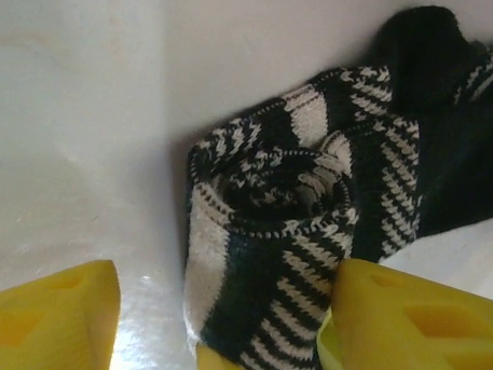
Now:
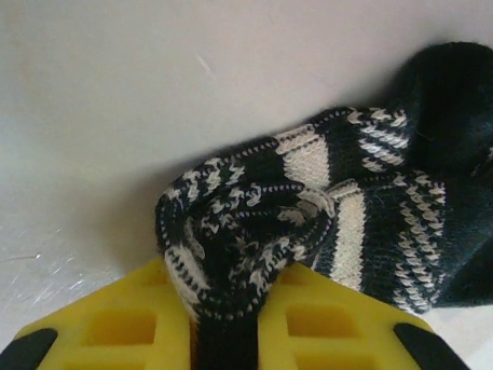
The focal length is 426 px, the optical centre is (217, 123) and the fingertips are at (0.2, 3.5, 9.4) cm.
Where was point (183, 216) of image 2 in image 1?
[213, 166]
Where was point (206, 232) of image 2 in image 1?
[233, 185]
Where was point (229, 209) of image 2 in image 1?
[256, 169]
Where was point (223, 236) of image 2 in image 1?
[254, 192]
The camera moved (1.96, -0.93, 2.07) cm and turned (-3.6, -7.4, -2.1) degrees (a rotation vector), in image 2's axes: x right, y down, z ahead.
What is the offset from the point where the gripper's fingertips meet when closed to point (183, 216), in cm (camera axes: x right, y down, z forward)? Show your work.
Match in image 1: (213, 166)
Lens distortion: small
Without the rotation = (213, 166) rotated by (3.6, 7.4, 2.1) degrees = (267, 140)
Parallax in x = 267 - 183 = 84 px
Pixels from centre = 267 - 217 = 50 px
Depth = (focal length * move right - pixels from centre * move ahead) / parallax = (426 * 1.96 - 50 * 2.07) / 84 = (834.96 - 103.5) / 84 = 731.46 / 84 = 8.7 cm
Right of the camera = (x - centre x) * depth / focal length = (183 - 217) * 8.7 / 426 = -0.7 cm
Down from the camera = (y - centre y) * depth / focal length = (216 - 123) * 8.7 / 426 = 1.9 cm
Offset = (right, down, depth) - fingertips = (-0.7, 1.9, 8.7) - (0.2, 3.5, 9.4) = (-0.9, -1.6, -0.7) cm
Between the fingers? maybe
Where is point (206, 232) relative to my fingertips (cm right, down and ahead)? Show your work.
Match in image 1: (233, 185)
Lens distortion: small
Without the rotation = (233, 185) rotated by (3.6, 7.4, 2.1) degrees = (287, 160)
Parallax in x = 287 - 206 = 81 px
Pixels from centre = 287 - 217 = 70 px
Depth = (focal length * move right - pixels from centre * move ahead) / parallax = (426 * 1.96 - 70 * 2.07) / 81 = (834.96 - 144.9) / 81 = 690.06 / 81 = 8.5 cm
Right of the camera = (x - centre x) * depth / focal length = (206 - 217) * 8.5 / 426 = -0.2 cm
Down from the camera = (y - centre y) * depth / focal length = (232 - 123) * 8.5 / 426 = 2.2 cm
Offset = (right, down, depth) - fingertips = (-0.2, 2.2, 8.5) - (0.2, 3.5, 9.4) = (-0.4, -1.3, -0.9) cm
Between the fingers? maybe
